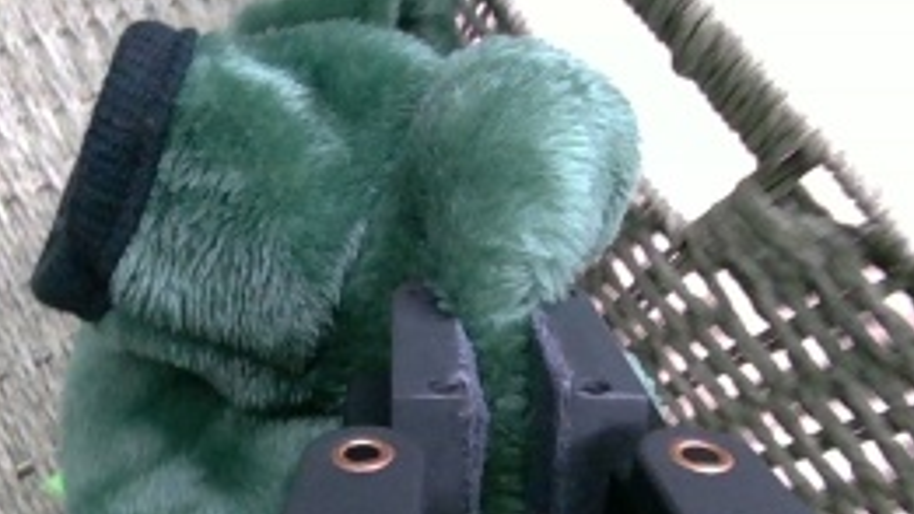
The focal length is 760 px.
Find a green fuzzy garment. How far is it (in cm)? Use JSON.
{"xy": [386, 155], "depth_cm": 12.1}
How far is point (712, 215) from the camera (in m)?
0.177
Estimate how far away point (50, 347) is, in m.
0.209
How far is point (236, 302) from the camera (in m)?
0.113
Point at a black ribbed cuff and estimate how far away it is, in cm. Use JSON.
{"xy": [103, 201], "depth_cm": 11.3}
